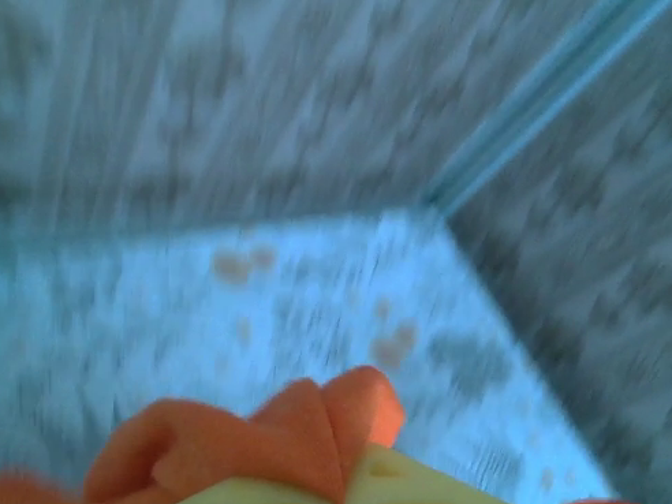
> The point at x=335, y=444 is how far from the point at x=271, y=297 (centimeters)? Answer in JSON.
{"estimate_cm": 43.6}
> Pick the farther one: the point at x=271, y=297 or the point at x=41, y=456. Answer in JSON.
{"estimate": "point at x=271, y=297"}
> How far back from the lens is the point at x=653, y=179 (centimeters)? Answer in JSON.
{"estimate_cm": 57.7}
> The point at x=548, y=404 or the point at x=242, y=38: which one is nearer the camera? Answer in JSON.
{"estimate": "point at x=242, y=38"}
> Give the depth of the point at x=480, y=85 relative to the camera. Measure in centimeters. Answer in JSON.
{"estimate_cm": 60.3}
